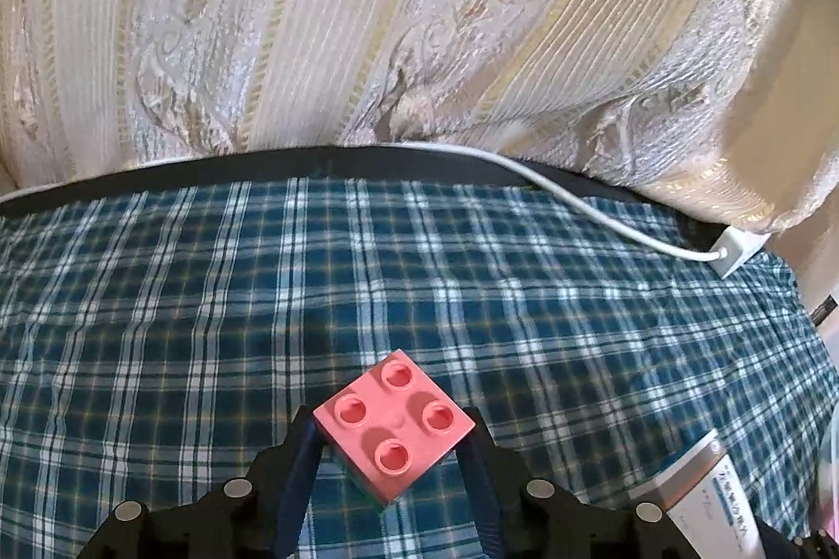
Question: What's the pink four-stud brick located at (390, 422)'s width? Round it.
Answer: ~3 cm.

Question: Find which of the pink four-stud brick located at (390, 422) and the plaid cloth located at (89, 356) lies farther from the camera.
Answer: The plaid cloth.

